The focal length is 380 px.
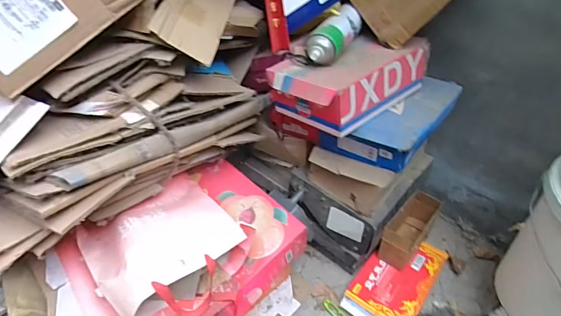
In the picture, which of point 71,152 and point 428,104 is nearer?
point 71,152

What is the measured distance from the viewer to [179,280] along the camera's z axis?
760 millimetres

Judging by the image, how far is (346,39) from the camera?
3.060 ft

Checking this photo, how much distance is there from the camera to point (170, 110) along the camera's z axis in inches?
32.37

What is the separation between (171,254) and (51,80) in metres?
0.400

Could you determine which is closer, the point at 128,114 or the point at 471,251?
the point at 128,114

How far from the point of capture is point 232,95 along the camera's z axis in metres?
0.925

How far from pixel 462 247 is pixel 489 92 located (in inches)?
18.86

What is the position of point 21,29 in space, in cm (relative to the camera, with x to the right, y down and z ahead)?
(-42.7, -21.3, 63.2)

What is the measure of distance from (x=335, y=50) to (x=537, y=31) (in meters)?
0.451

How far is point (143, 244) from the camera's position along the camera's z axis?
78.1 cm

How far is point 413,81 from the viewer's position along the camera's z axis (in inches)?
37.37

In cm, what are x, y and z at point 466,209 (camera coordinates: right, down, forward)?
(57.5, 15.9, 119.0)

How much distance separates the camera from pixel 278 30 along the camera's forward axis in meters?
0.956

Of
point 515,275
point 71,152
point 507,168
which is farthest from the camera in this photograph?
point 507,168

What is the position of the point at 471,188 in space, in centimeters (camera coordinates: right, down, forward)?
(58.0, 9.3, 116.6)

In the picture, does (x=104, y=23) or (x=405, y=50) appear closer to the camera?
(x=104, y=23)

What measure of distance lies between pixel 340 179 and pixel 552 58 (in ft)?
1.787

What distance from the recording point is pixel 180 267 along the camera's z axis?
2.488ft

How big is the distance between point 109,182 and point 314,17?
620 millimetres

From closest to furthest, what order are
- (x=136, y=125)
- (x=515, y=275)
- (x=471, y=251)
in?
(x=136, y=125) → (x=515, y=275) → (x=471, y=251)

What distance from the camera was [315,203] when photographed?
1052mm

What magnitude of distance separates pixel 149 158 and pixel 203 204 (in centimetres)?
18.6
